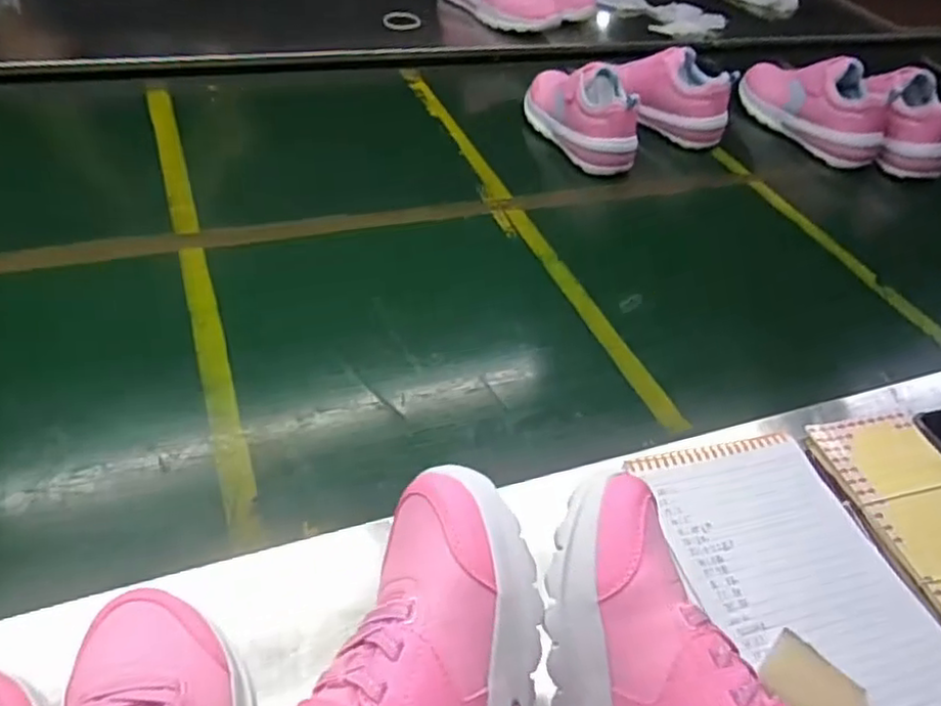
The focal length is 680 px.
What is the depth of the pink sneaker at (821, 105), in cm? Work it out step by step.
Opposite edges: (738, 97), (887, 97)
Physical span across the view ≈ 21.4 cm
Span in the image = 887 - 738 = 149 px
Depth = focal length × physical span / span in the image = 680 × 21.4 / 149 = 97.7 cm
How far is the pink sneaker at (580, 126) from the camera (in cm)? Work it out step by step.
Opposite edges: (524, 114), (637, 114)
Physical span across the view ≈ 15.0 cm
Span in the image = 637 - 524 = 113 px
Depth = focal length × physical span / span in the image = 680 × 15.0 / 113 = 90.3 cm
